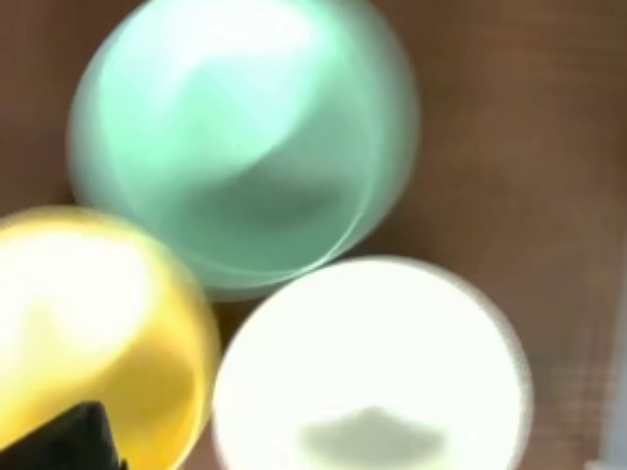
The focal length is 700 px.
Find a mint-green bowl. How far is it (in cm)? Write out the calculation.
Position in the image: (244, 119)
Opposite edges: (123, 24), (382, 217)
Span in pixels = √((382 - 123)² + (217 - 24)²) = 323 px
Actual span ≈ 13.4 cm
Distance = focal length · actual span / span in pixels = 700 · 13.4 / 323 = 29.0 cm
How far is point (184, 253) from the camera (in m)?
0.29
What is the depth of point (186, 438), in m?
0.28
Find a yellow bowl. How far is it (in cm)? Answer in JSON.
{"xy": [61, 320], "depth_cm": 32.0}
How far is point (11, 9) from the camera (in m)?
0.32
